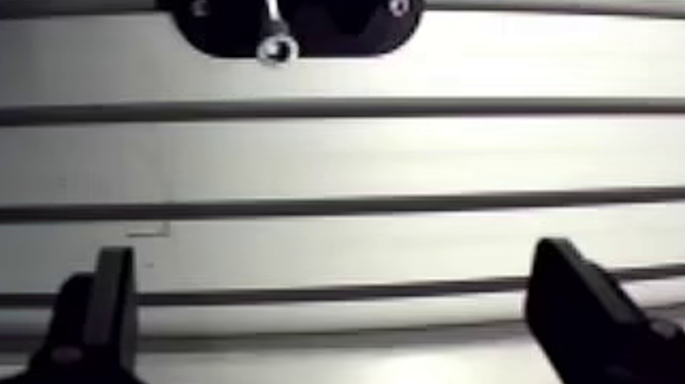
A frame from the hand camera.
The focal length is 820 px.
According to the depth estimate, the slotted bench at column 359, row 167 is 15 in from the camera.
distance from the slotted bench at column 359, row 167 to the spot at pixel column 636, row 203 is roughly 6 in
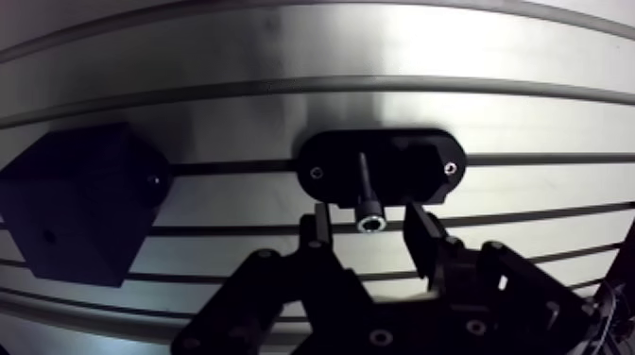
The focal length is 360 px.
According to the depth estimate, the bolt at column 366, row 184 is 7 in from the camera.
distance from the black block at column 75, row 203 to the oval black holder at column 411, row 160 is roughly 7 in
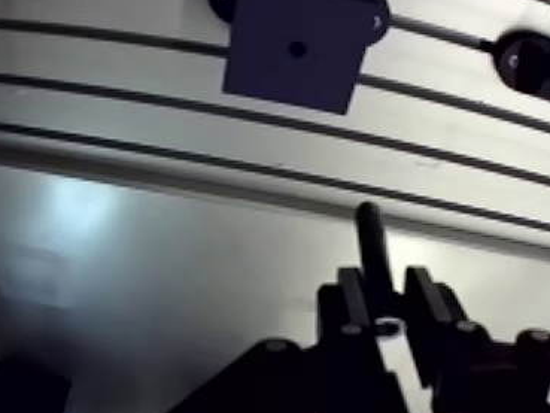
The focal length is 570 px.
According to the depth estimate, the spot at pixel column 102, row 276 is 22 in from the camera.
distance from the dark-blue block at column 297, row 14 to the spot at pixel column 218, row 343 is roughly 17 in
